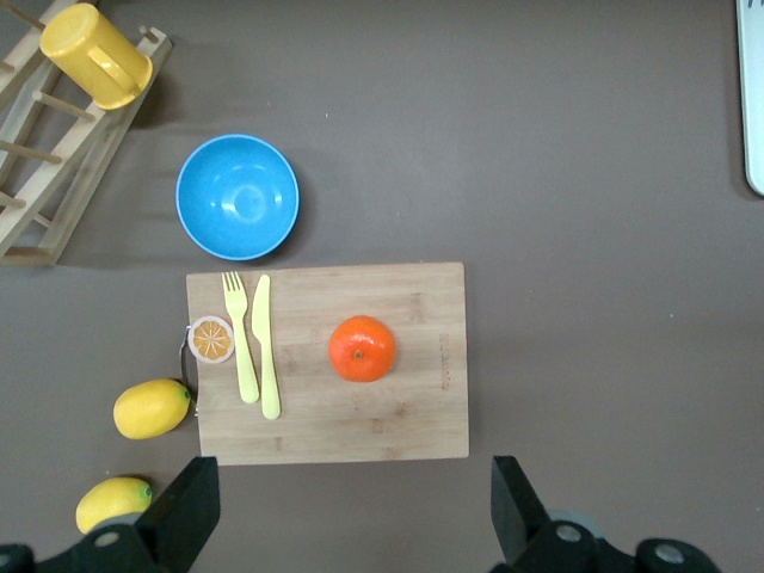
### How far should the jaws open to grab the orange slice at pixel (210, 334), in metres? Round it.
0.06 m wide.

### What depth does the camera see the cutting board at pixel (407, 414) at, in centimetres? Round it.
The depth is 56 cm.

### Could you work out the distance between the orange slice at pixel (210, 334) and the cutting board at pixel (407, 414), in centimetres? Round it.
Looks like 25 cm.

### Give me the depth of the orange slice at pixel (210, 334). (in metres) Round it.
Approximately 0.55 m.

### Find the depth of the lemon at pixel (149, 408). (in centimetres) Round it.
Around 52 cm.

